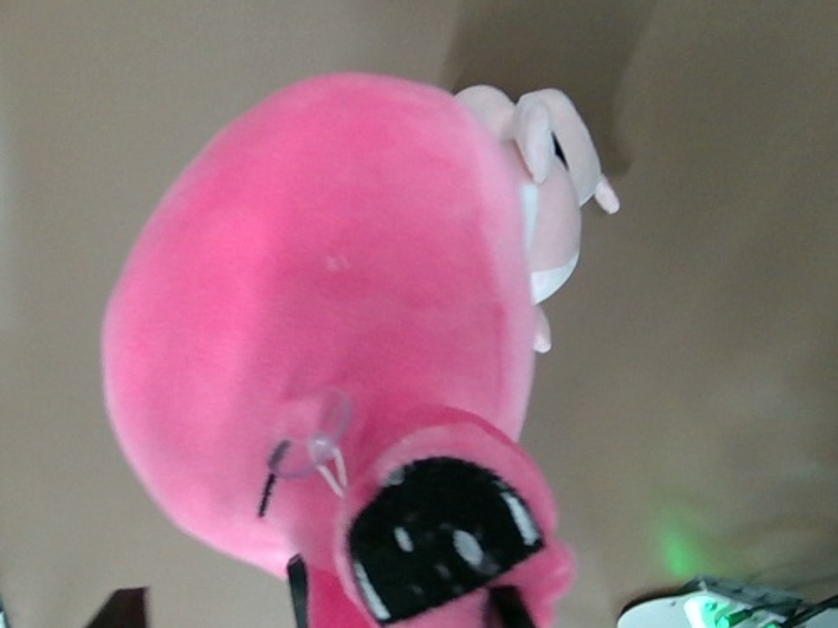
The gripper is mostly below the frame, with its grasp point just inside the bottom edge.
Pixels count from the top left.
**How much up-down offset separates the pink toy near 323,321 from the TCP's approach line in the tool frame?**
Moving 2.8 in up aligns it.

**Quick check: fingertips to the pink toy near 323,321, along the approach axis, how far?**
0.5 in in the pointing direction.

